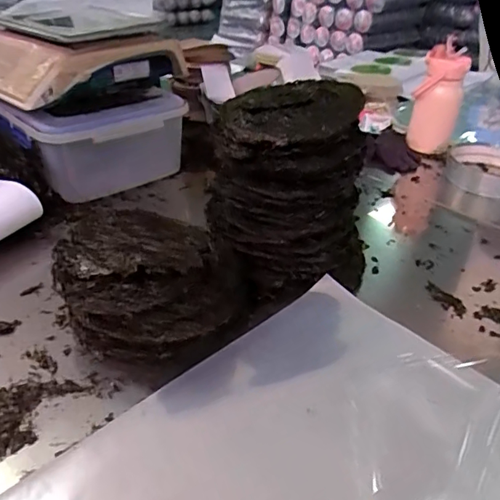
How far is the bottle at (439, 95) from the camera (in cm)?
108.7
